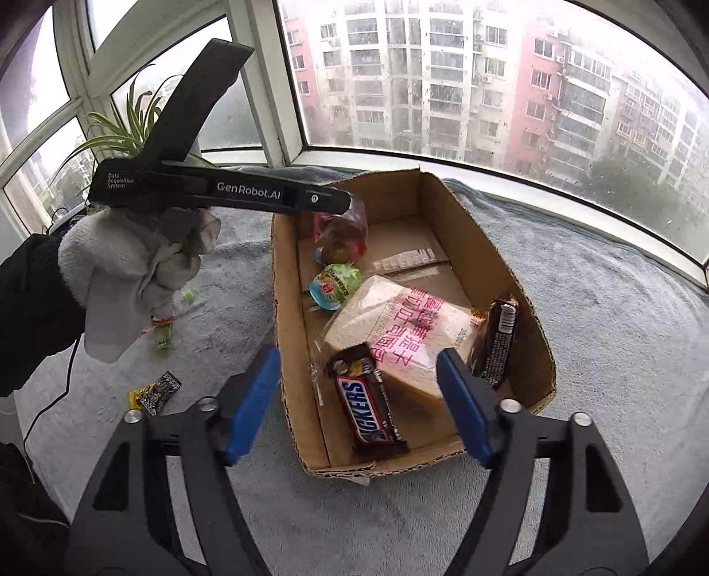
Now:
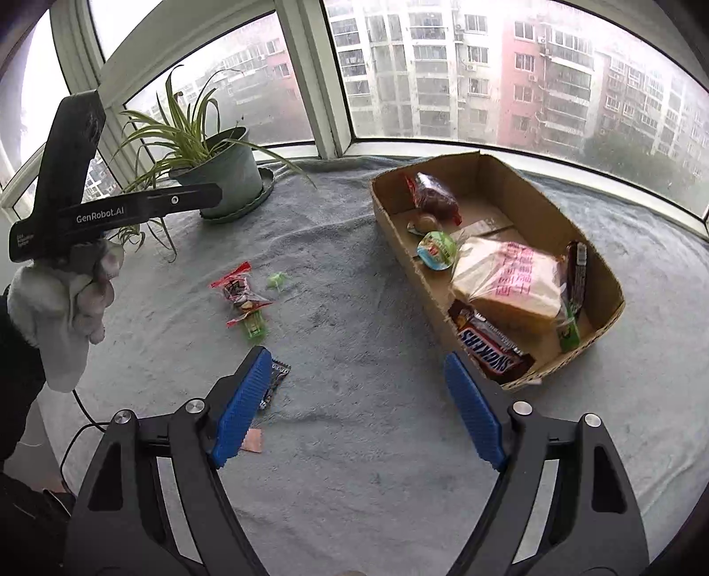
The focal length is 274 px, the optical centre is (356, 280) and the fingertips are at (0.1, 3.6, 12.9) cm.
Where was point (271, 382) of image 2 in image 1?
[162, 394]
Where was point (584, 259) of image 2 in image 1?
[510, 325]
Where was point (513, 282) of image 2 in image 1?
[393, 346]
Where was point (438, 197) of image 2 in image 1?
[340, 223]
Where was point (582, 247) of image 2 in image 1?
[509, 310]
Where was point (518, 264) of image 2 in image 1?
[414, 320]
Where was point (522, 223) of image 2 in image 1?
[456, 260]
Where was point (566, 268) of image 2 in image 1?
[485, 331]
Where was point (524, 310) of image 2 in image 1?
[403, 382]
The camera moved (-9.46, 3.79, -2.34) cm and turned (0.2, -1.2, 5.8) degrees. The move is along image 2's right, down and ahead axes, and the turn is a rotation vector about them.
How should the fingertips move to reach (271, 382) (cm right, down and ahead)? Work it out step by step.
Match in image 1: (162, 394)
Lens distortion: too large to triangulate
Depth by eye: about 22.6 cm
Right of the camera: about -7.6 cm
Down from the camera: about 9.2 cm
Offset = (right, down, depth) - fingertips = (-7.6, 9.2, 22.6) - (0.1, 3.6, 12.9) = (-7.7, 5.6, 9.7) cm
Between the fingers? no
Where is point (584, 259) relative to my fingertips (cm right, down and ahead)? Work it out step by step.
Match in image 1: (510, 325)
Lens distortion: too large to triangulate
Depth by eye: about 17.8 cm
Right of the camera: about 20.1 cm
Down from the camera: about -1.8 cm
Offset = (right, down, depth) - fingertips = (20.1, -1.8, 17.8) - (0.1, 3.6, 12.9) = (20.0, -5.4, 4.9) cm
Between the fingers? no
